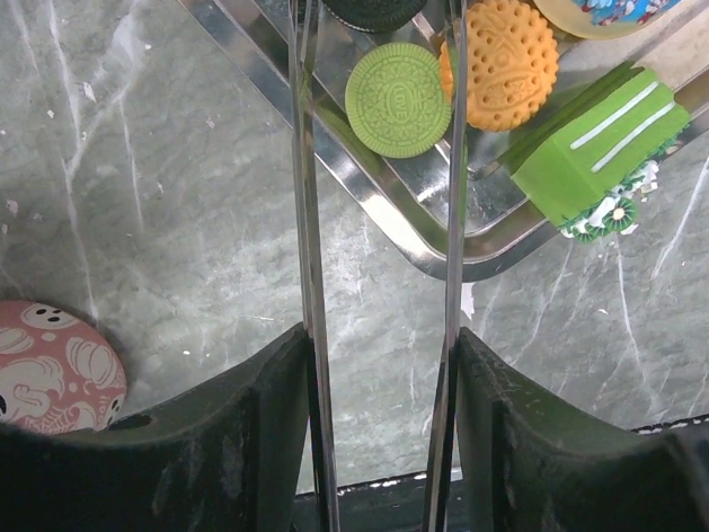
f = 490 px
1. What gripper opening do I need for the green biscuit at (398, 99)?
around 4.2 cm
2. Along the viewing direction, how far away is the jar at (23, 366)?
around 20.0 cm
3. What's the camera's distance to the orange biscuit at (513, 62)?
around 18.6 cm
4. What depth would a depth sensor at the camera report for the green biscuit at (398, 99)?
around 19.5 cm
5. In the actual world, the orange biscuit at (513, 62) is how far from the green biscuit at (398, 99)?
around 4.7 cm
